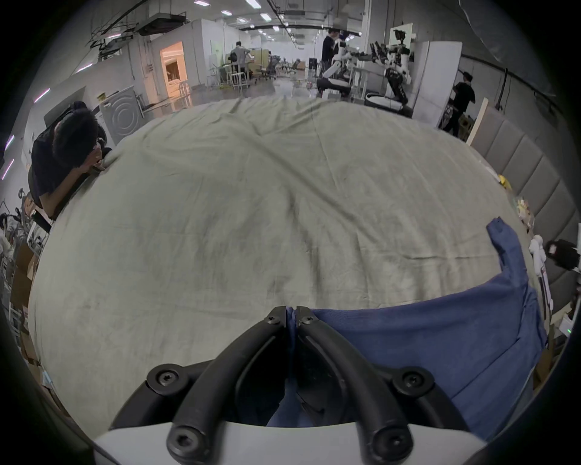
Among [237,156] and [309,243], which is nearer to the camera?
[309,243]

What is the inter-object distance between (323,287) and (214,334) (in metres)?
0.111

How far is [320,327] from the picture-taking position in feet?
0.262

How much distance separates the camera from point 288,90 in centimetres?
304.8

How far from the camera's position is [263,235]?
18.8cm

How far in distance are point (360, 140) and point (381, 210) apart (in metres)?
0.228

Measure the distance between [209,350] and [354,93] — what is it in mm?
4432

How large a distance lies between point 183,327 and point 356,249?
0.637ft

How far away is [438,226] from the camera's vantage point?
8.07 inches

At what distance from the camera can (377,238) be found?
0.619 ft

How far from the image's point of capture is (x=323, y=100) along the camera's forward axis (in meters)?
0.590

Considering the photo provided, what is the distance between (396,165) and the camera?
11.52 inches

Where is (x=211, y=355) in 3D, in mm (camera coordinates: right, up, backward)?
(-69, -107, -116)

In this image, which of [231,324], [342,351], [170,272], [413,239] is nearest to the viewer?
[342,351]

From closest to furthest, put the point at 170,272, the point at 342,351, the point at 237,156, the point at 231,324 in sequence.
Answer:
1. the point at 342,351
2. the point at 231,324
3. the point at 170,272
4. the point at 237,156

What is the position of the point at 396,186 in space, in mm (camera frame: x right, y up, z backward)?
(179, 80, -250)

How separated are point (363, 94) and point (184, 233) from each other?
13.616 feet

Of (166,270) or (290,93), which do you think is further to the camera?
(290,93)

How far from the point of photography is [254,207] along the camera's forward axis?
21.1 cm

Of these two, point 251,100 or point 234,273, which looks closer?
point 234,273

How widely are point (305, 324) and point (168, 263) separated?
16.9 centimetres

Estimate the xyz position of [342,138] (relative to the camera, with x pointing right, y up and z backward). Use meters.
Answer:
(0.115, 0.212, -0.339)

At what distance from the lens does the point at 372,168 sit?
275mm
